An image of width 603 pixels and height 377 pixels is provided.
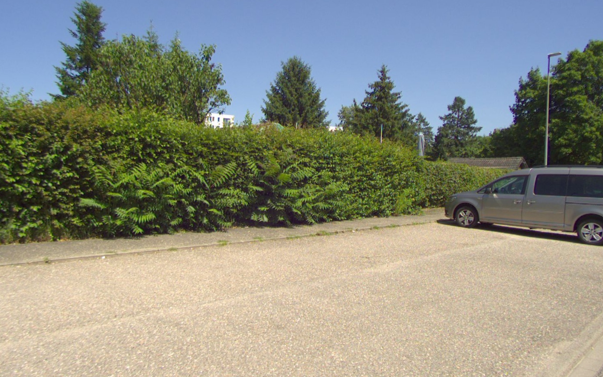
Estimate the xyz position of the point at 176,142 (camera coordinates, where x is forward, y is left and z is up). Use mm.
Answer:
(8636, 2582, 910)

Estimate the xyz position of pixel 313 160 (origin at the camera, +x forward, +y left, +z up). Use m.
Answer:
(11.69, -0.30, 0.74)

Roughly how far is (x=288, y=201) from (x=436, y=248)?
3.51 meters

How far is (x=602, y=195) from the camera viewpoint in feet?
36.2

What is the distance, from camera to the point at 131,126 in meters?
8.19

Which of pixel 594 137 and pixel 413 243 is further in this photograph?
pixel 594 137

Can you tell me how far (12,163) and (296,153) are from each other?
612 cm

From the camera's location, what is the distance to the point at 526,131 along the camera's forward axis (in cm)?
4993

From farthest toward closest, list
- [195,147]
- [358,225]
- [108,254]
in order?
[358,225]
[195,147]
[108,254]

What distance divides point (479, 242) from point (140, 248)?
7004 mm

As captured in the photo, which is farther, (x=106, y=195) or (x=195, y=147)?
(x=195, y=147)

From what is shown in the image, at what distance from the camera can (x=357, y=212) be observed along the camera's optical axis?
1362cm

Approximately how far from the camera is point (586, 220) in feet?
36.7

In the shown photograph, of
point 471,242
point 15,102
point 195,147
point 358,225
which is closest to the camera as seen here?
point 15,102

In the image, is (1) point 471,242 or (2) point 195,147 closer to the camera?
(2) point 195,147

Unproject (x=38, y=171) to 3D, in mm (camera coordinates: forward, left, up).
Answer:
(6870, 4439, 272)

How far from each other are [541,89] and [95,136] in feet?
164

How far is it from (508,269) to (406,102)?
3886 centimetres

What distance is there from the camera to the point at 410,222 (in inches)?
504

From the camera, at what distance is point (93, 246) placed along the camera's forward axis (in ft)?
22.1

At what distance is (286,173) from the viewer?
992cm

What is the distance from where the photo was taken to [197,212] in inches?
359

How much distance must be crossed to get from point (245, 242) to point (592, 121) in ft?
148
